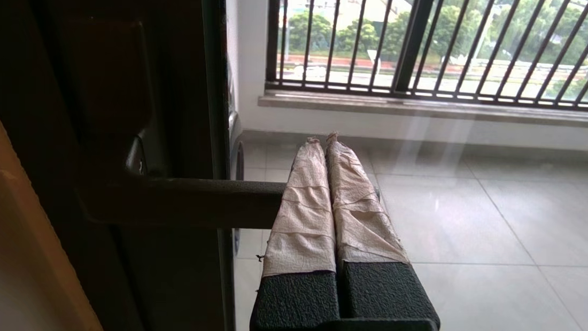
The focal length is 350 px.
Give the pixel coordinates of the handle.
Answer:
[186, 201]

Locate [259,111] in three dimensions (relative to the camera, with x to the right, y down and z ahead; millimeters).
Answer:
(-171, -266, 1730)

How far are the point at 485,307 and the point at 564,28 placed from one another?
62.54 inches

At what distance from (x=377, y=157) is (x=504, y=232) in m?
0.690

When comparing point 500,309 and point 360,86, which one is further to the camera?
point 360,86

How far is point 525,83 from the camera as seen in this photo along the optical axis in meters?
2.054

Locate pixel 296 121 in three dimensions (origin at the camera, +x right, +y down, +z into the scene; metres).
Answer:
(0.015, -0.226, 1.792)

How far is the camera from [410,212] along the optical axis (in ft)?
5.279

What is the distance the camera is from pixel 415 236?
1.511 metres

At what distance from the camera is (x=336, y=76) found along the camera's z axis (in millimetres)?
1961

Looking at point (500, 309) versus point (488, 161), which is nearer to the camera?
point (500, 309)

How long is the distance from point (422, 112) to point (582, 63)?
103.4 cm

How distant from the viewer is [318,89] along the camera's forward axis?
198.4 centimetres

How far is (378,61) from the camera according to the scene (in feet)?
6.254

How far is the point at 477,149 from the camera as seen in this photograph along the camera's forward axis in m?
2.013

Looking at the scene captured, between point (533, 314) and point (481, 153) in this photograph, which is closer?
point (533, 314)

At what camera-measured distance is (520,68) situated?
2.003m

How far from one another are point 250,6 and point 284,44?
1.337 ft
